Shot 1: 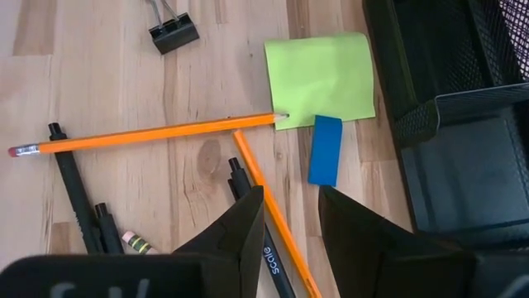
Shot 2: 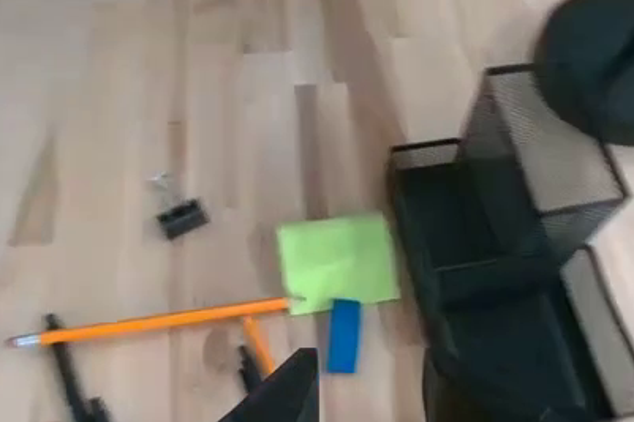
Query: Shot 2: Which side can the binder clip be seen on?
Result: left
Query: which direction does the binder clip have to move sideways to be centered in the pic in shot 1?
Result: right
